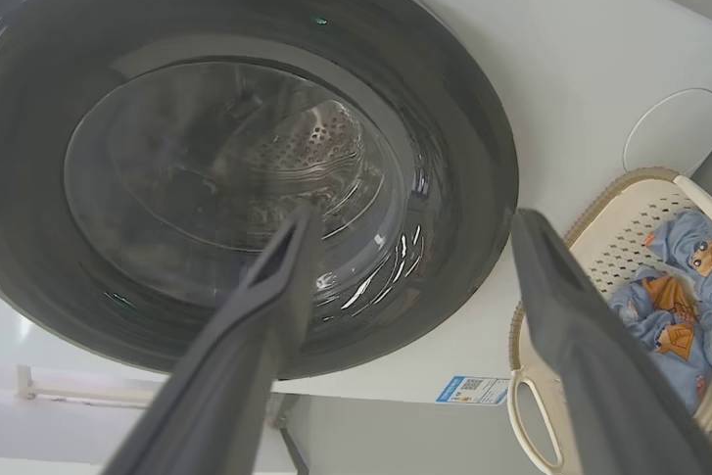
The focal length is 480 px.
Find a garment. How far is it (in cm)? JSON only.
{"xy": [653, 307], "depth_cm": 49.6}
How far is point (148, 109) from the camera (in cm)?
39.5
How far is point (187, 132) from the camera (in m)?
0.433
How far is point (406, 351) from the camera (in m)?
0.613
